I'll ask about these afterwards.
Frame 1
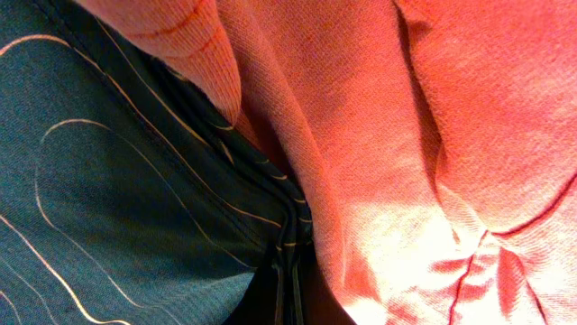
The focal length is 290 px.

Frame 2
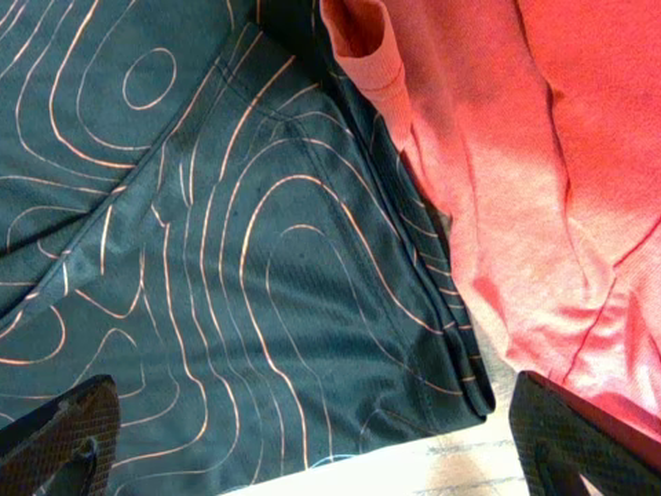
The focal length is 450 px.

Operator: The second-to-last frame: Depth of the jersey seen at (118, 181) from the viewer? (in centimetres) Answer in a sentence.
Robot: The estimated depth of the jersey seen at (118, 181) from the camera is 8.4 cm.
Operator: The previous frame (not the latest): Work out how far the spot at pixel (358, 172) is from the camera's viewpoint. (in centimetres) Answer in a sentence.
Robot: The range from the camera to the spot at pixel (358, 172) is 8.8 cm.
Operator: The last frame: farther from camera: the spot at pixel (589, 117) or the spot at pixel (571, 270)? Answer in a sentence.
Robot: Ranking the spot at pixel (589, 117) and the spot at pixel (571, 270) by depth, the farther comes out as the spot at pixel (571, 270).
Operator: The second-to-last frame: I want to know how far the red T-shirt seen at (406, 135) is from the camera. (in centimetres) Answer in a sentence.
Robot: Along the camera's viewing axis, the red T-shirt seen at (406, 135) is 8.2 cm out.
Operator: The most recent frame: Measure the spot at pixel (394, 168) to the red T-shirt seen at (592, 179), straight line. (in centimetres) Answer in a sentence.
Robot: The 3D distance between the spot at pixel (394, 168) and the red T-shirt seen at (592, 179) comes to 6.4 cm.
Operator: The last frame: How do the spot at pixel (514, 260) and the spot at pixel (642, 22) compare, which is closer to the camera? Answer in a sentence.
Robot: Of the spot at pixel (514, 260) and the spot at pixel (642, 22), the one in front from the camera's view is the spot at pixel (642, 22).
